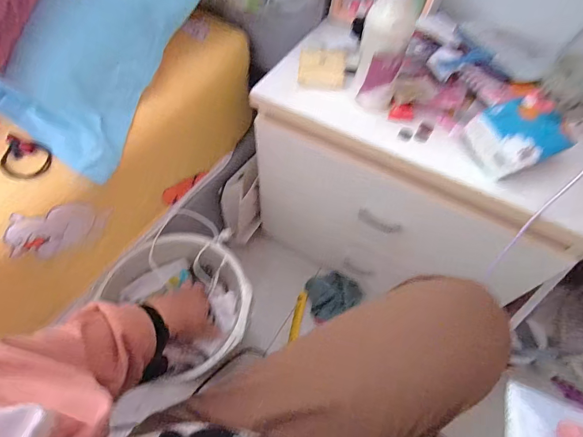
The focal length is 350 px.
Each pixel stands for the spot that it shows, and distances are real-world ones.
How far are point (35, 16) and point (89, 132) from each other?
5.65 inches

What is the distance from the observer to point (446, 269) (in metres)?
0.556

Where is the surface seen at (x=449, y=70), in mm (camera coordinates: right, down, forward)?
(226, -212, 498)

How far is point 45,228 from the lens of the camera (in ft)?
1.476

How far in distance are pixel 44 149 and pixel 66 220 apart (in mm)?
97

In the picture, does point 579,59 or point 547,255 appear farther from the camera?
point 579,59

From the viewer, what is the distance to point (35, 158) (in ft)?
1.466

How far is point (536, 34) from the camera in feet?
2.093

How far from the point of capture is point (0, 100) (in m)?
0.487

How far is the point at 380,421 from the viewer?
1.145 ft

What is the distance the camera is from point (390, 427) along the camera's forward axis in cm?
35.4

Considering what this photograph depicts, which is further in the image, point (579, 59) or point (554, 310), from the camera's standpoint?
point (554, 310)

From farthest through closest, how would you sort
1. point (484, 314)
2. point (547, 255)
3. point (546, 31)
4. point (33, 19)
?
point (546, 31)
point (547, 255)
point (33, 19)
point (484, 314)

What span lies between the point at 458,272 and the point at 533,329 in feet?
0.876

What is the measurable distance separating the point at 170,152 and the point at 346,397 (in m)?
0.458

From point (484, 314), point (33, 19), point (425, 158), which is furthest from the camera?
point (425, 158)

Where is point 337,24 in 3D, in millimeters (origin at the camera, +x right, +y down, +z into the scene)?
(87, -365, 654)

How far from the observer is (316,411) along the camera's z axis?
36.1 centimetres

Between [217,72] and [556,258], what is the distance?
23.70 inches

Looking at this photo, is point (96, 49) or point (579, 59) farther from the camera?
point (579, 59)

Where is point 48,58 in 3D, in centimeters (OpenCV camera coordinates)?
(-30.5, -20.2, 43.8)

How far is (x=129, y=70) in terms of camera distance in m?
0.485

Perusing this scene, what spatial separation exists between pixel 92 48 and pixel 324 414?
0.522 m
